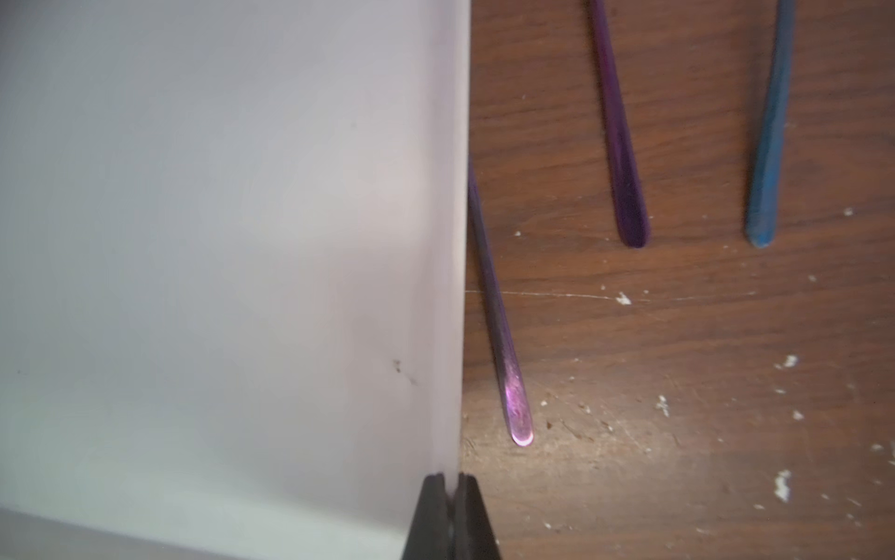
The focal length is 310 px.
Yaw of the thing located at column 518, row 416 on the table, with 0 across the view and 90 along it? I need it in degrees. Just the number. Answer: 76
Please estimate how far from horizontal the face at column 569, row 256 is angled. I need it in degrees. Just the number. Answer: 0
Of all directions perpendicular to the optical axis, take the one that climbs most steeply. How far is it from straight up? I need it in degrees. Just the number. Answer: 88
